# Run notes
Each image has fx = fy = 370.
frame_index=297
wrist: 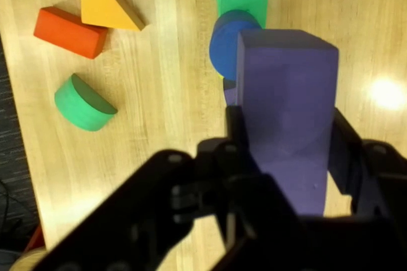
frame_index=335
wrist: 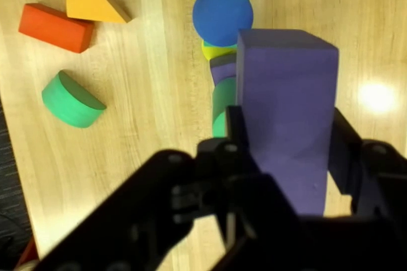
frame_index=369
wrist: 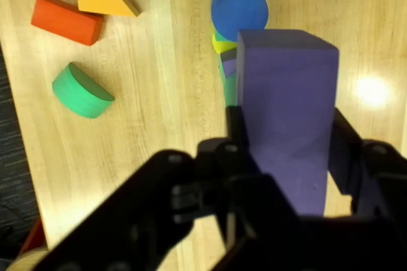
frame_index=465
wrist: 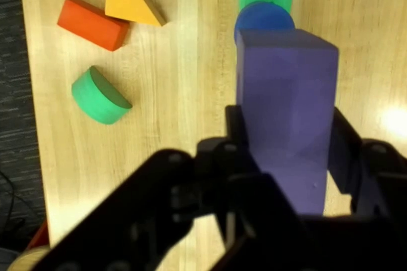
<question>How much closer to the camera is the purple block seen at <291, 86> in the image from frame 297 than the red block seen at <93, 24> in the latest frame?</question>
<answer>0.302 m</answer>
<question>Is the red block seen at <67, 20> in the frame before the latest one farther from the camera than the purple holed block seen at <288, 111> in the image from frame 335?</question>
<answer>yes</answer>
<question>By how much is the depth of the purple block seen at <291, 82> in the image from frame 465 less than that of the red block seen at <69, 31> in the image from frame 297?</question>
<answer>0.291 m</answer>
